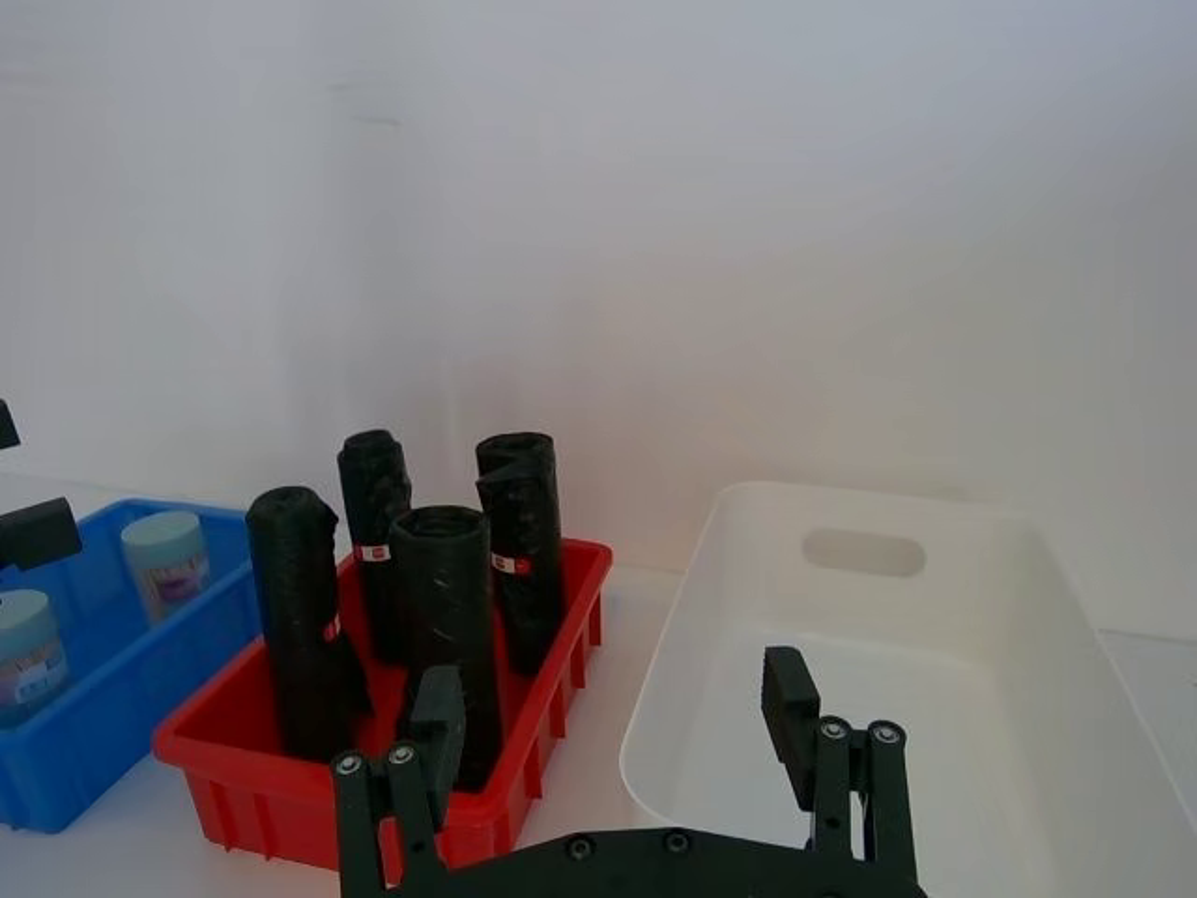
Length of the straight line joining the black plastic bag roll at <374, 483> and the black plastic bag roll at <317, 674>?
~11.6 cm
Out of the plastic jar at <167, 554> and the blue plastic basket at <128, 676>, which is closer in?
the blue plastic basket
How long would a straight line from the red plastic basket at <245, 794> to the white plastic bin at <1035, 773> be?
~39.6 cm
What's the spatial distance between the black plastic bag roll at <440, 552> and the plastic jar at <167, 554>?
~27.9 cm
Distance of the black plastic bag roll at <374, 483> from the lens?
~45.0 cm
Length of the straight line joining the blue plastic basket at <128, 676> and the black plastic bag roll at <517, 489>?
~24.0 cm
